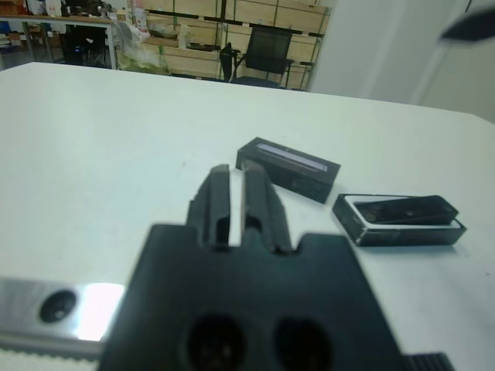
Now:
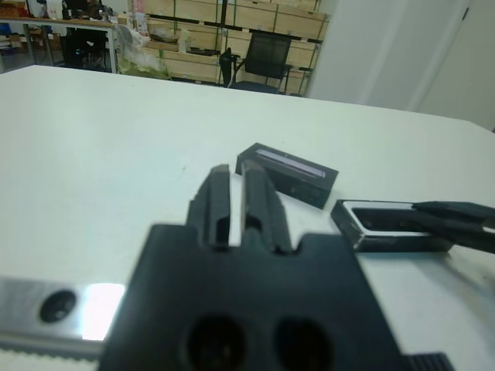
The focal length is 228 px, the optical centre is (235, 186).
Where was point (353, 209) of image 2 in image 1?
[355, 204]
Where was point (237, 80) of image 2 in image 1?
[238, 76]
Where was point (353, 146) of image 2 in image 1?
[355, 140]
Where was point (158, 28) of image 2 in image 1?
[158, 24]
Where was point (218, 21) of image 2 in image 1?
[218, 15]
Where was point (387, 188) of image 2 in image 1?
[390, 182]
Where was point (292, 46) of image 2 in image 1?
[293, 40]
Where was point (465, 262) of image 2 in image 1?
[469, 257]
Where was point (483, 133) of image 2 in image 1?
[487, 126]
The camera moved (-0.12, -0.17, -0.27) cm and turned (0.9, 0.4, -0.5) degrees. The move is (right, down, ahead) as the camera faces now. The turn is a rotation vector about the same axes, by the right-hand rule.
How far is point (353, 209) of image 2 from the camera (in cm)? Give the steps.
Same point in image 1: (355, 204)
Lens distortion: small
Corrected for the turn = (355, 204) rotated by (-0.9, -0.4, 0.5) degrees = (353, 209)
Disparity in x = 353 − 353 = 0 px, too small to triangulate
Estimated depth ≈ 22.2 cm
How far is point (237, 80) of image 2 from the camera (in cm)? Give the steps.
Same point in image 1: (238, 76)
Lens distortion: small
Corrected for the turn = (238, 76) rotated by (-0.9, -0.4, 0.5) degrees = (237, 80)
Disparity in x = 237 − 237 = 0 px, too small to triangulate
Estimated depth ≈ 269.1 cm
